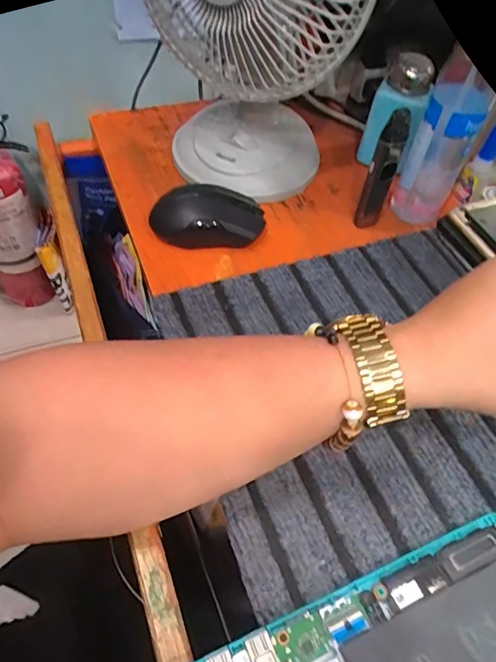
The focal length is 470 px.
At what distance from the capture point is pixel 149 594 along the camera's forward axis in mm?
264

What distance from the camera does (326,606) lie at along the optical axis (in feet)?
0.839

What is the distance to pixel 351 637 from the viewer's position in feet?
0.809

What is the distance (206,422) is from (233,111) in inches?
15.10

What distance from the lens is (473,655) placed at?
243 mm

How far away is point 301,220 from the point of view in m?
0.466

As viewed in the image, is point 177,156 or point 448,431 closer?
point 448,431

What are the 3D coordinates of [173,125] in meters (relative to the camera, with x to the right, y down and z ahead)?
(-0.090, -0.249, 0.570)

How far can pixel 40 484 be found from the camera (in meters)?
0.239

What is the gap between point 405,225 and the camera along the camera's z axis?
47.3cm

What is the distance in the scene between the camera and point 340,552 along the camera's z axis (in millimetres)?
279

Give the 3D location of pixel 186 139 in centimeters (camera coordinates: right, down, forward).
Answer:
(-6.5, -20.2, 49.8)

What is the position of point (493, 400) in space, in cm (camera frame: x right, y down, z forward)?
(12.2, 3.4, 23.5)

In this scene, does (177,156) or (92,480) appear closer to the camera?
(92,480)

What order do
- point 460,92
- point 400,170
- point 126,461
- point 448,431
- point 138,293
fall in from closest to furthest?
point 126,461 < point 448,431 < point 460,92 < point 400,170 < point 138,293

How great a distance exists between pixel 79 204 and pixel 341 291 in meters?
0.377

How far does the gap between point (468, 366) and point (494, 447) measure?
0.128 metres

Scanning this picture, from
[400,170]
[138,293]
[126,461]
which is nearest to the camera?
[126,461]

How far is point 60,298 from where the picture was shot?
1.408 m

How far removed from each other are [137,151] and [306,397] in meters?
0.389

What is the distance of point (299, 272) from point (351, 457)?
0.553 feet

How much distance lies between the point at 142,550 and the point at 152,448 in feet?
0.270

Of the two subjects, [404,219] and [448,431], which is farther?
[404,219]
